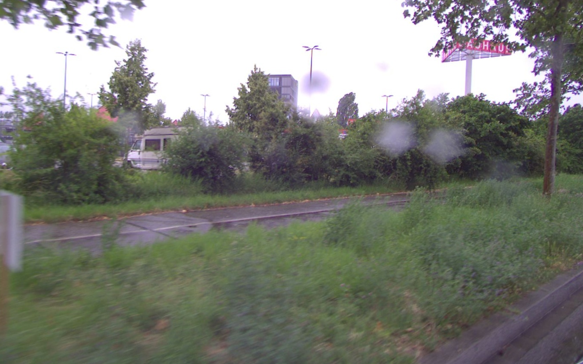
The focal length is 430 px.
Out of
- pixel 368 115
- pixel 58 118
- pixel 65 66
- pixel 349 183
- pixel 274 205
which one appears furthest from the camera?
pixel 65 66

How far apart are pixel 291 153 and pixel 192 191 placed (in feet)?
13.2

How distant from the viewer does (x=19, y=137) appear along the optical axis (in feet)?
30.5

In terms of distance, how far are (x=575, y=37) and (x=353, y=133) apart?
331 inches

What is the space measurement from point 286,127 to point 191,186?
430cm

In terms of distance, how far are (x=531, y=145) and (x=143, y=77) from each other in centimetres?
2699

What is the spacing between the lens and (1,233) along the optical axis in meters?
6.91

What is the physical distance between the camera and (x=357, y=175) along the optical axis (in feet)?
56.5

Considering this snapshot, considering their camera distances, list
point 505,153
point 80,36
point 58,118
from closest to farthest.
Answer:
1. point 80,36
2. point 58,118
3. point 505,153

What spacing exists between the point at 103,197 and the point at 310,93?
120ft

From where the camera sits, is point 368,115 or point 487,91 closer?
point 368,115

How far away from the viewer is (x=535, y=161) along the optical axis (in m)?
33.2

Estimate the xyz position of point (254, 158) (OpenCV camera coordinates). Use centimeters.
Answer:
(-142, -83, 1594)

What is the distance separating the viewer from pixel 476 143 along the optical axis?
25.4 metres

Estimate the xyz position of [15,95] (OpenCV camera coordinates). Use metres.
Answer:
(-6.96, -2.08, 10.00)

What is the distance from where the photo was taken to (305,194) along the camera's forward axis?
14.1 m

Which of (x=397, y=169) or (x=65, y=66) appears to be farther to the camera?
(x=65, y=66)

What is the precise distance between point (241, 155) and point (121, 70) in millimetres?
9285

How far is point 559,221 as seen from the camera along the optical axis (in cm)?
643

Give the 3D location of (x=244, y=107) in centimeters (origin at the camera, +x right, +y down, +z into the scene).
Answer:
(-266, -405, 2369)

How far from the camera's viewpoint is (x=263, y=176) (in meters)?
14.8

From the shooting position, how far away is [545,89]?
25235 mm

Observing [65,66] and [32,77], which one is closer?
[32,77]
